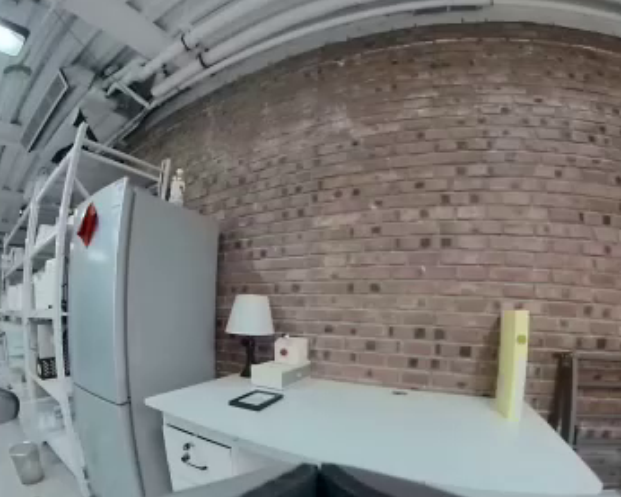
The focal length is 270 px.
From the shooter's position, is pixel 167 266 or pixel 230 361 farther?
pixel 230 361

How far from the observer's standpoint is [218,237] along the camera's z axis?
1.42 metres

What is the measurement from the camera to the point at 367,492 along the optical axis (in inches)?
2.57

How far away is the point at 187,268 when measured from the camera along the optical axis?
3.914 feet

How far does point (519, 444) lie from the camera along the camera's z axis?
0.42 m

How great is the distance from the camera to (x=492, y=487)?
288 mm

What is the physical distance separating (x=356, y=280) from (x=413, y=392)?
1.652 ft

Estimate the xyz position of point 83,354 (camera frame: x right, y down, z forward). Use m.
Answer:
(-1.003, 0.388, 0.926)

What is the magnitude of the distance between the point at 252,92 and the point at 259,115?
225 millimetres

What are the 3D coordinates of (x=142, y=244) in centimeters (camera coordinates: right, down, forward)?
(-64.9, -4.3, 99.2)

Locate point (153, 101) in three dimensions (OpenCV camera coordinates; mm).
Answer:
(-1123, -1137, 1861)

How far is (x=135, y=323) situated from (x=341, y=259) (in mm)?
866

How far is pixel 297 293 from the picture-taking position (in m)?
1.22

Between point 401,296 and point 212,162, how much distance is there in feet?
4.42

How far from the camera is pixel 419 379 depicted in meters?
0.90

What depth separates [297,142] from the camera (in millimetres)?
1406

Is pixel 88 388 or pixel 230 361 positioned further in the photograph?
pixel 230 361

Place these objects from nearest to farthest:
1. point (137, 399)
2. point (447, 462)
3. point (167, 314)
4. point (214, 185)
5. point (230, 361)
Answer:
point (447, 462) < point (137, 399) < point (167, 314) < point (230, 361) < point (214, 185)

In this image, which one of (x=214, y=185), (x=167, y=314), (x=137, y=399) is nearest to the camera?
(x=137, y=399)

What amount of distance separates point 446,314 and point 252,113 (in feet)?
4.90

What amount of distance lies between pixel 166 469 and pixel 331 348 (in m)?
0.93

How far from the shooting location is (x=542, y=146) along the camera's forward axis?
0.91m
